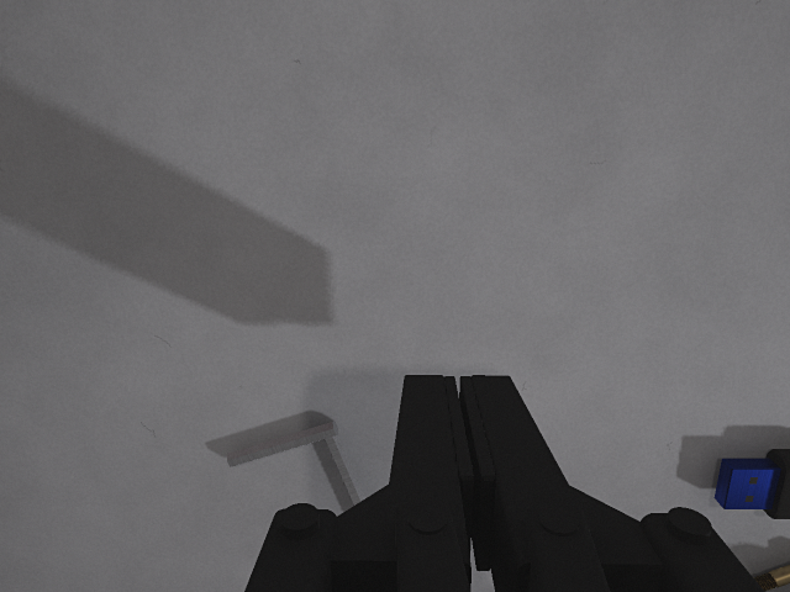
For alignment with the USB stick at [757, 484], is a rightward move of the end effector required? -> Yep.
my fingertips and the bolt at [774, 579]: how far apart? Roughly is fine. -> 4 inches.
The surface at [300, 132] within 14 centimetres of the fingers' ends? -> Yep.
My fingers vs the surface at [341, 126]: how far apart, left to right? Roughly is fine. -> Left: 1 inch.
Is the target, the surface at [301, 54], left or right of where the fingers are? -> Left.
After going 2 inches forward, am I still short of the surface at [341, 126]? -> Nope.
